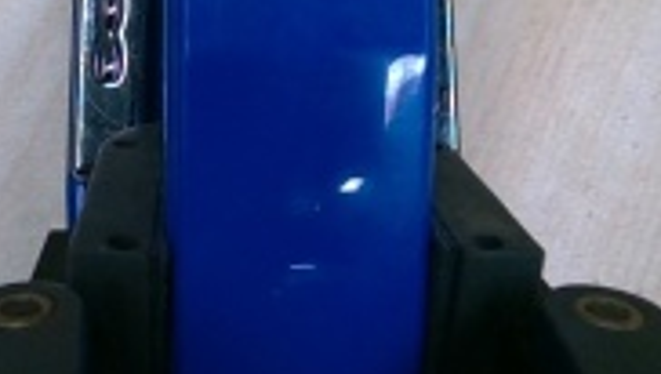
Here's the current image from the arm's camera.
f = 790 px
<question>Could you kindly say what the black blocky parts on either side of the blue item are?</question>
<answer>Gripper jaws</answer>
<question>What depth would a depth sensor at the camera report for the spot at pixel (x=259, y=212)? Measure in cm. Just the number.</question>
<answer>7.9</answer>
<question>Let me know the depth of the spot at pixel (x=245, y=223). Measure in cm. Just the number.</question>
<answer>7.8</answer>
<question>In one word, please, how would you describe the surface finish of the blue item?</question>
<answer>Glossy</answer>
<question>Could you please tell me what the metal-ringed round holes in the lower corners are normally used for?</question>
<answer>Fastening with screws or bolts</answer>
